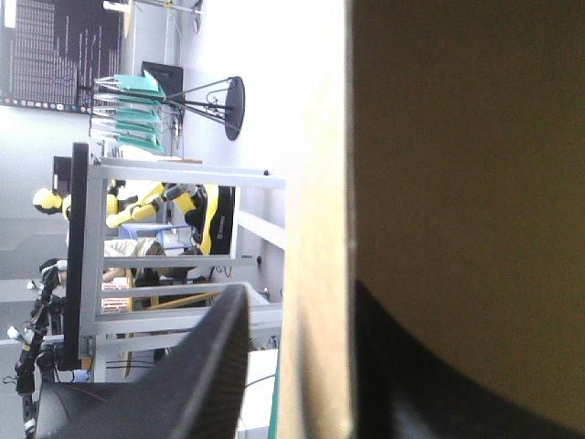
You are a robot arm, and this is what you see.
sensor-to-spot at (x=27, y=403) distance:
1.69 m.
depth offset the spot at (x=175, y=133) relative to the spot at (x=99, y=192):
3.62 m.
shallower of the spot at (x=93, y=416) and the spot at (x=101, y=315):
The spot at (x=93, y=416).
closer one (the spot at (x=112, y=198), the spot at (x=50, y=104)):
The spot at (x=112, y=198).
